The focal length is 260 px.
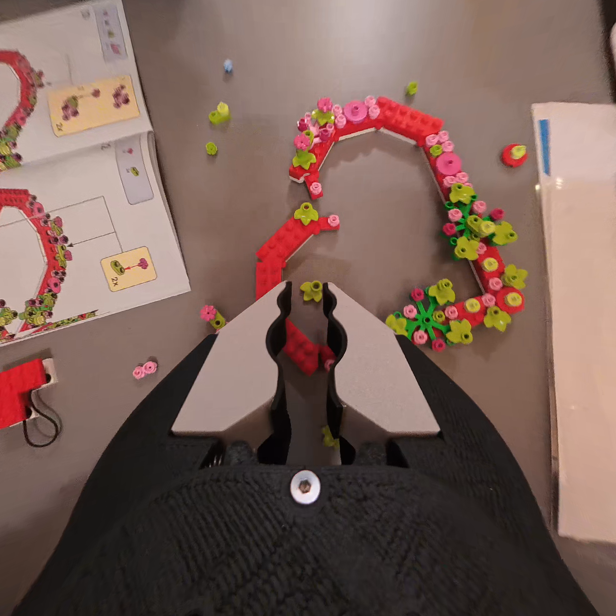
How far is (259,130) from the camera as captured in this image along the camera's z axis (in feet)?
0.620

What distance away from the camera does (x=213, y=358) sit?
0.281 ft

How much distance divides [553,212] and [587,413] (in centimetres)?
13.0

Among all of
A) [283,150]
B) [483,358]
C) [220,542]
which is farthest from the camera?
[283,150]

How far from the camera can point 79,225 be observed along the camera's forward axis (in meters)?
0.171

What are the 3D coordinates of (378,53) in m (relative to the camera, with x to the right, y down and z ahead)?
(0.054, -0.193, 0.196)

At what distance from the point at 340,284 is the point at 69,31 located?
289 millimetres

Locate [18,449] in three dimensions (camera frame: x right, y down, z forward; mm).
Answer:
(-181, 88, 161)

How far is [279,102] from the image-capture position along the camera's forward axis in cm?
19.2

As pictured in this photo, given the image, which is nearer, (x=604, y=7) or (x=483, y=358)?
(x=483, y=358)

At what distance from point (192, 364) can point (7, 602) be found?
0.216 metres

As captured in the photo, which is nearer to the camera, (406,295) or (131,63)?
(406,295)

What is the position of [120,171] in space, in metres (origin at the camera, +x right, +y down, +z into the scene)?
(-0.124, -0.091, 0.171)

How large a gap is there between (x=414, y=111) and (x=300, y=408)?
0.693 ft

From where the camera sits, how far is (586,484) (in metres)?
0.150

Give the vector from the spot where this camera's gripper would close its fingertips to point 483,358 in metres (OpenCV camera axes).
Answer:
(0.112, 0.046, 0.011)

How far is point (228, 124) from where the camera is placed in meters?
0.190

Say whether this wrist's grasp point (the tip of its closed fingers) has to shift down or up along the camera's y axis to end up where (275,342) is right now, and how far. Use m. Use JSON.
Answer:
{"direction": "down", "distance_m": 0.027}

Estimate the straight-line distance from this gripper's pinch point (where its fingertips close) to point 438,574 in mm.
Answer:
127

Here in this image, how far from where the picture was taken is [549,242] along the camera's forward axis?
17.3 centimetres

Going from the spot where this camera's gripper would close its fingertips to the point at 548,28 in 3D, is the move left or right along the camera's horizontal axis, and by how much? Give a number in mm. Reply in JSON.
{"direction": "right", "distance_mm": 182}

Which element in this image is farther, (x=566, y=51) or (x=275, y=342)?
(x=566, y=51)

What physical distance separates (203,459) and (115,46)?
0.987ft

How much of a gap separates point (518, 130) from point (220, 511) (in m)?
0.271

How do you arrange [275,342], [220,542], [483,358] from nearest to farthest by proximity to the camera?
[220,542], [275,342], [483,358]

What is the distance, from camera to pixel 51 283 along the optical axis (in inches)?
6.75

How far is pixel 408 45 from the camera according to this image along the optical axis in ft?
0.644
